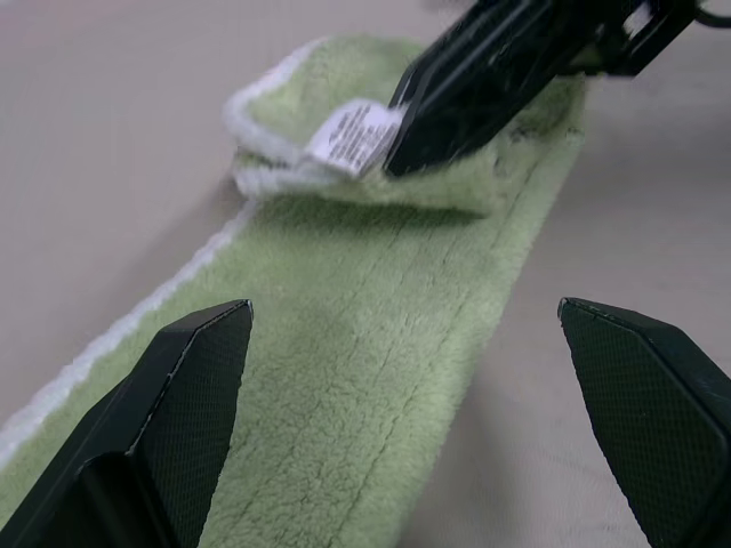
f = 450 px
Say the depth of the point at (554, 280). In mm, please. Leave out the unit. 161
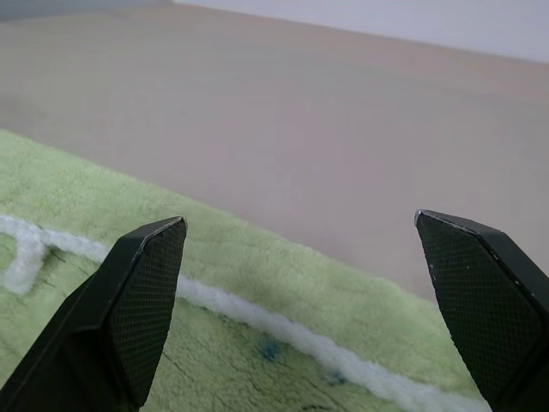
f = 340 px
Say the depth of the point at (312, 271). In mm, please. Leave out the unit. 161
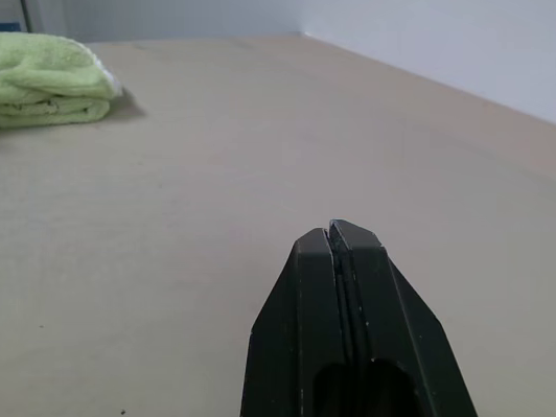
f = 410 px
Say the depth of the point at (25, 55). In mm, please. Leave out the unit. 416
